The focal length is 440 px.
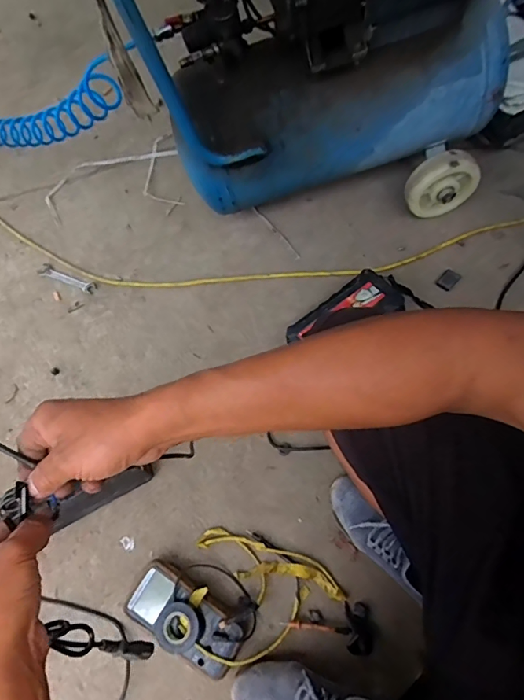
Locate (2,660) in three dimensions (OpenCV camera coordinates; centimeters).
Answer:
(-14.7, 17.5, 25.0)

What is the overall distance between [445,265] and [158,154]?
0.674 meters

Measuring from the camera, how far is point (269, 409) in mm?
335

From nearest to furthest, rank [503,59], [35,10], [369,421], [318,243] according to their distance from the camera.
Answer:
[369,421] → [503,59] → [318,243] → [35,10]

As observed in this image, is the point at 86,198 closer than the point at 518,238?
No

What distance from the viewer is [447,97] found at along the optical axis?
673 mm

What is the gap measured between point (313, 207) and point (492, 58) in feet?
1.221

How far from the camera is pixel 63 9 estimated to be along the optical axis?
3.874ft

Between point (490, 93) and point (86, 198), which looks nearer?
point (490, 93)

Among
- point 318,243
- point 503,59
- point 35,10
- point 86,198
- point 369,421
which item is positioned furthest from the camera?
point 35,10

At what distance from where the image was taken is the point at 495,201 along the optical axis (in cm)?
78.6

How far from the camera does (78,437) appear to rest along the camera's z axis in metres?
0.316

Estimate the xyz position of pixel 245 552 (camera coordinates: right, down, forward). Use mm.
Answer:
(-26, 317, 693)

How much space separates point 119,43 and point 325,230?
1.505 feet

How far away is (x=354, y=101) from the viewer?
686mm

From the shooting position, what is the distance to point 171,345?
856 mm

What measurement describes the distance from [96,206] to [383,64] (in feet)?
2.142

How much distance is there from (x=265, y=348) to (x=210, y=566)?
14.95 inches

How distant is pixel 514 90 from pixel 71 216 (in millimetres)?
869

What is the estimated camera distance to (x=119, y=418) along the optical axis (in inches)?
12.55

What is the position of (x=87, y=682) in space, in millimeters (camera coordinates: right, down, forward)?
(-252, 479, 639)

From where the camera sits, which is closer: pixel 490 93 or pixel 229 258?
pixel 490 93

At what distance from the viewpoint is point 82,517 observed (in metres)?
0.726
